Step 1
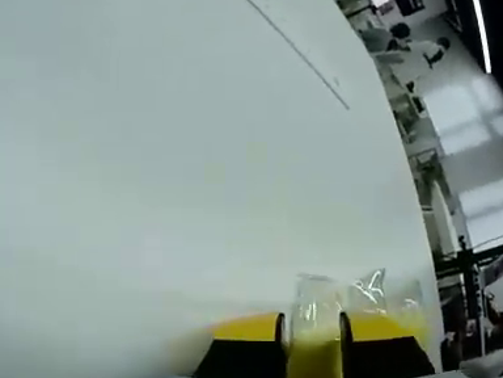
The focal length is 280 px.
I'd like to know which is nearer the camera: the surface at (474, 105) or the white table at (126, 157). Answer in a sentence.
Looking at the surface at (474, 105) and the white table at (126, 157), what sits nearer the lens is the white table at (126, 157).

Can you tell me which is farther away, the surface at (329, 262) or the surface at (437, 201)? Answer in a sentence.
Between the surface at (329, 262) and the surface at (437, 201), the object deeper in the scene is the surface at (437, 201).

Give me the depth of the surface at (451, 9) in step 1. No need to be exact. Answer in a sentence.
The surface at (451, 9) in step 1 sits 4102 mm from the camera.

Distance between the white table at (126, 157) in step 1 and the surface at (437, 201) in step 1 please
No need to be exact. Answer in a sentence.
The actual distance between the white table at (126, 157) in step 1 and the surface at (437, 201) in step 1 is close to 2131 mm.

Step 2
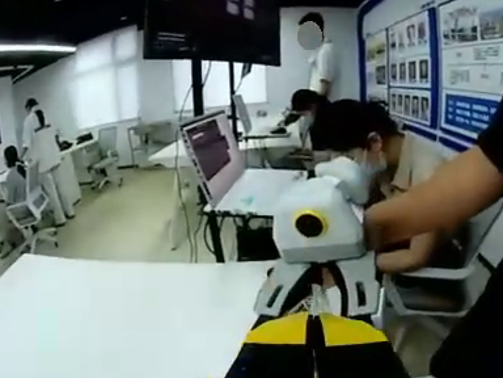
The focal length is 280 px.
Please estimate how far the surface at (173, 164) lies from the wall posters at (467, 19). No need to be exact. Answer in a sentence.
In the real scene, the surface at (173, 164) and the wall posters at (467, 19) are separated by 2364 mm, point to point.

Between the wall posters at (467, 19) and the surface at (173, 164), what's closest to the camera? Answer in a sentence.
Of the two, the wall posters at (467, 19) and the surface at (173, 164), the one nearest the camera is the wall posters at (467, 19).

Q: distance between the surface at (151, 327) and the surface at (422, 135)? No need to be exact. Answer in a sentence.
The 3D distance between the surface at (151, 327) and the surface at (422, 135) comes to 2513 mm.

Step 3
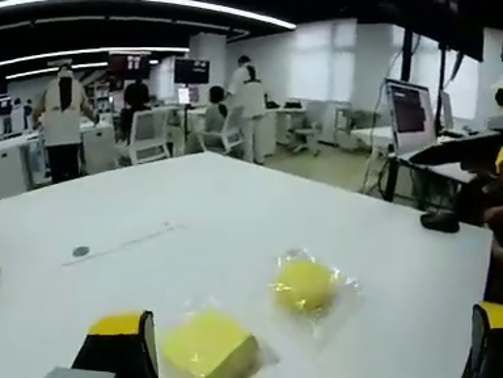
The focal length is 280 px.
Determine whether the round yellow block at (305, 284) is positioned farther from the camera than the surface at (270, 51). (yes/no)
no

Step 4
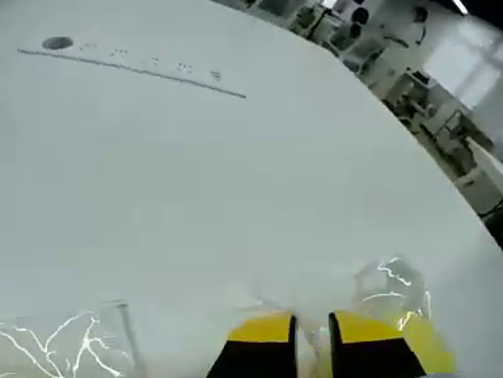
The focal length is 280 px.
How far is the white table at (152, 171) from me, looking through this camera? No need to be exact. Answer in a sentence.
The white table at (152, 171) has a depth from the camera of 181 mm.

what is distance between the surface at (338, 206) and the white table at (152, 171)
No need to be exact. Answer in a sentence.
Taking depth into account, the surface at (338, 206) and the white table at (152, 171) are 158 mm apart.

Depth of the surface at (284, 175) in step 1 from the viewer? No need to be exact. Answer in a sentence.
Along the camera's viewing axis, the surface at (284, 175) in step 1 is 194 mm out.

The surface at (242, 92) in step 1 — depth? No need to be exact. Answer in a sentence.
The distance from the camera to the surface at (242, 92) in step 1 comes out to 184 mm.

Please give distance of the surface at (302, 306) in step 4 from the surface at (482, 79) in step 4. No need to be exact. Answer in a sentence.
The surface at (302, 306) in step 4 and the surface at (482, 79) in step 4 are 5072 mm apart.

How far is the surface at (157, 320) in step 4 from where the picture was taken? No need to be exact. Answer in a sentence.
In camera coordinates, the surface at (157, 320) in step 4 has a depth of 118 mm.

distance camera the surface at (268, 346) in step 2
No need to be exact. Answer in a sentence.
The scene depth at the surface at (268, 346) in step 2 is 79 mm.

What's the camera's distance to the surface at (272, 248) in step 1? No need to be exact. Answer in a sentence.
In camera coordinates, the surface at (272, 248) in step 1 has a depth of 158 mm.

